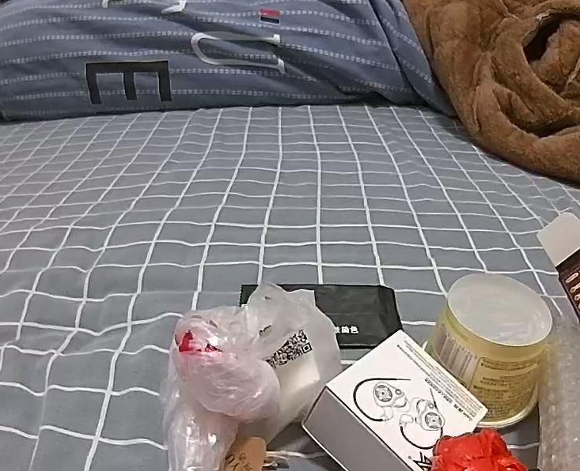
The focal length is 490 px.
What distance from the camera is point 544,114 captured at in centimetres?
66.5

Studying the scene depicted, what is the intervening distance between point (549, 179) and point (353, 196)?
324mm

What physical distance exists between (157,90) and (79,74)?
15.4cm

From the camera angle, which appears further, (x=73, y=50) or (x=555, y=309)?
(x=73, y=50)

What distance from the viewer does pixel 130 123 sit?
792 mm

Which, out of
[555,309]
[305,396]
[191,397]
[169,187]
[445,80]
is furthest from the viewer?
[445,80]

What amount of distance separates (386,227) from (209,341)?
0.940 ft

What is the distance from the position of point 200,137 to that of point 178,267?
367 millimetres

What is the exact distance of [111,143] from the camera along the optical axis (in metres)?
0.71

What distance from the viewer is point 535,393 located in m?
0.27

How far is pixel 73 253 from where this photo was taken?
1.400ft

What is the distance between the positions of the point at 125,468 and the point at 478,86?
0.74 metres

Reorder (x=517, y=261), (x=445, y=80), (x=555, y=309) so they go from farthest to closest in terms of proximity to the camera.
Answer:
1. (x=445, y=80)
2. (x=517, y=261)
3. (x=555, y=309)

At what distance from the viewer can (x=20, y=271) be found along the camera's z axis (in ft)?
1.31

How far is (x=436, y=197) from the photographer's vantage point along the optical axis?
551 millimetres

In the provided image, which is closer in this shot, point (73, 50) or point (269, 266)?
point (269, 266)

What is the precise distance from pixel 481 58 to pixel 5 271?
751mm

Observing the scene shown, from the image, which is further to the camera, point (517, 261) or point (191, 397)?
point (517, 261)

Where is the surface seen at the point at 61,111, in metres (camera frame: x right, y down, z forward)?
(-0.428, -0.257, 0.838)

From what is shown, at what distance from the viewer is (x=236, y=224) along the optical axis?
18.64 inches

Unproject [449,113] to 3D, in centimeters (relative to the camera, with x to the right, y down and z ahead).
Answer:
(28.0, -23.2, 83.5)

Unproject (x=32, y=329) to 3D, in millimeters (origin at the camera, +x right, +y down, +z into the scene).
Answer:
(-201, 63, 336)

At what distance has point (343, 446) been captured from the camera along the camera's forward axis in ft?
0.75
